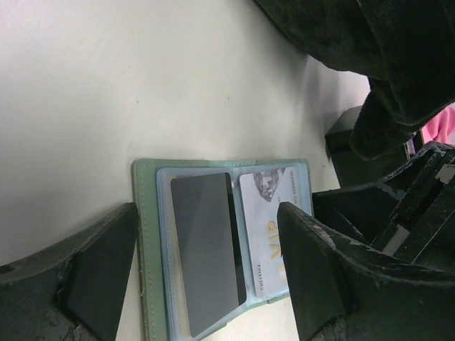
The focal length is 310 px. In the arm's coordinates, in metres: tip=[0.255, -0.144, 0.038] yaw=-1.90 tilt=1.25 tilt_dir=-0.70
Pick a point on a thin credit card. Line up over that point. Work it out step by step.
Thin credit card: at (201, 193)
Spot straight below the gripper: (174, 212)
Offset right in the picture ≈ 0.019 m
Offset up in the picture ≈ 0.012 m
Picture right, in the arm's axes = (cos(yaw), sin(yaw)) = (cos(-1.90), sin(-1.90)) = (-0.323, -0.946)
Picture up, in the arm's axes = (-sin(yaw), cos(yaw)) = (0.946, -0.323)
Move = offset right × picture right + offset up × picture up = 0.019 × (-0.323, -0.946) + 0.012 × (0.946, -0.323) = (0.005, -0.022) m
Target = tip + move = (0.255, -0.144) + (0.005, -0.022) = (0.260, -0.166) m
Distance to move = √(0.005² + (-0.022)²) = 0.023 m
Lined up to begin with (within 0.02 m)? 0.023 ≥ 0.02, so no
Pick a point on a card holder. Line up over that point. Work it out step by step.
Card holder: at (166, 301)
Spot straight below the gripper: (174, 212)
Offset right in the picture ≈ -0.003 m
Offset up in the picture ≈ -0.045 m
Picture right, in the arm's axes = (cos(yaw), sin(yaw)) = (cos(-1.90), sin(-1.90)) = (-0.323, -0.946)
Picture up, in the arm's axes = (-sin(yaw), cos(yaw)) = (0.946, -0.323)
Move = offset right × picture right + offset up × picture up = -0.003 × (-0.323, -0.946) + (-0.045) × (0.946, -0.323) = (-0.042, 0.017) m
Target = tip + move = (0.255, -0.144) + (-0.042, 0.017) = (0.213, -0.127) m
Distance to move = √((-0.042)² + 0.017²) = 0.045 m
Lined up to begin with (within 0.02 m)? 0.045 ≥ 0.02, so no
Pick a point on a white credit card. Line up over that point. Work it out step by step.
White credit card: at (268, 187)
Spot straight below the gripper: (174, 212)
Offset right in the picture ≈ 0.080 m
Offset up in the picture ≈ 0.021 m
Picture right, in the arm's axes = (cos(yaw), sin(yaw)) = (cos(-1.90), sin(-1.90)) = (-0.323, -0.946)
Picture up, in the arm's axes = (-sin(yaw), cos(yaw)) = (0.946, -0.323)
Move = offset right × picture right + offset up × picture up = 0.080 × (-0.323, -0.946) + 0.021 × (0.946, -0.323) = (-0.006, -0.082) m
Target = tip + move = (0.255, -0.144) + (-0.006, -0.082) = (0.249, -0.226) m
Distance to move = √((-0.006)² + (-0.082)²) = 0.082 m
Lined up to begin with (within 0.02 m)? 0.082 ≥ 0.02, so no
